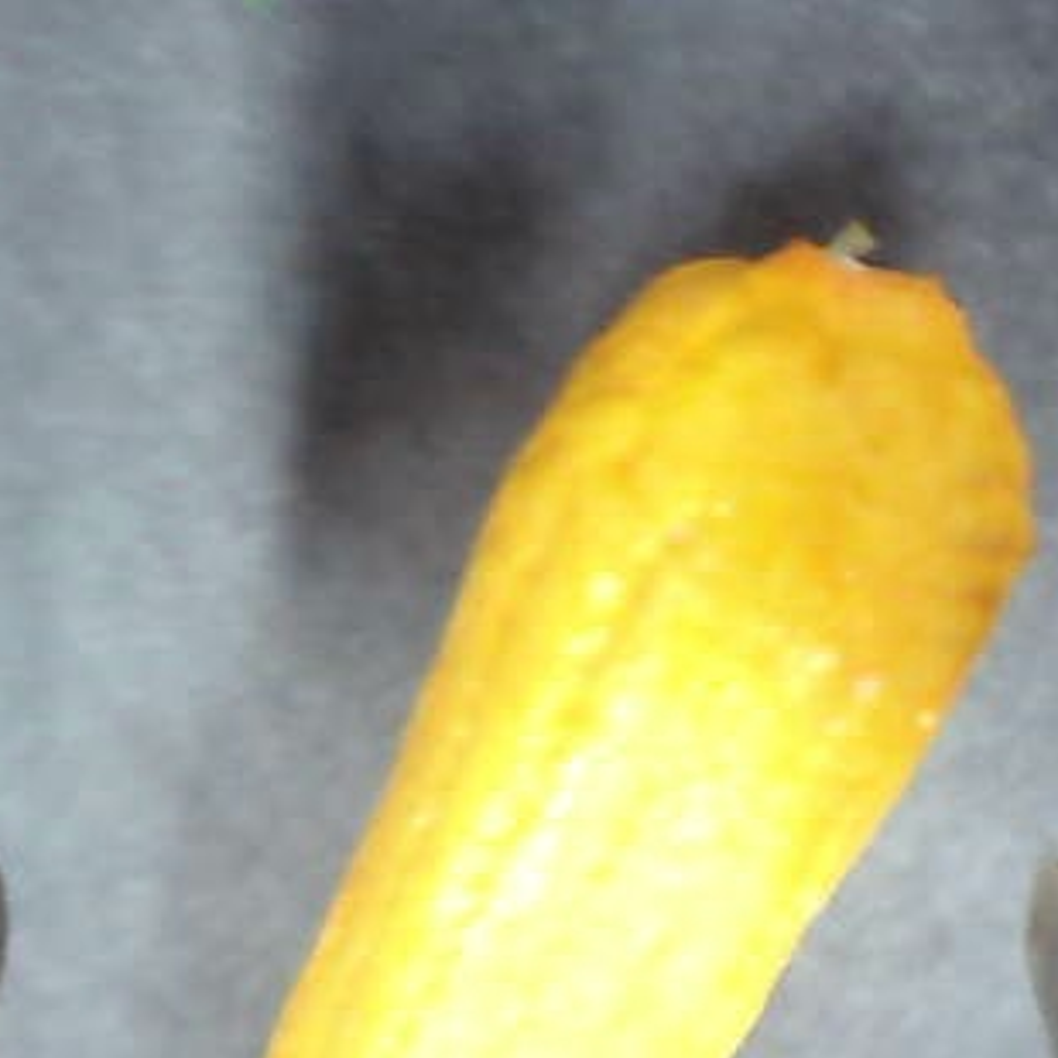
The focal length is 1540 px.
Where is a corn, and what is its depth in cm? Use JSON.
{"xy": [635, 826], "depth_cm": 12.5}
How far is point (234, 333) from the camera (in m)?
0.16
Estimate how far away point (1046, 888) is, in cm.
13.4
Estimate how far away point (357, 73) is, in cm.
15.3
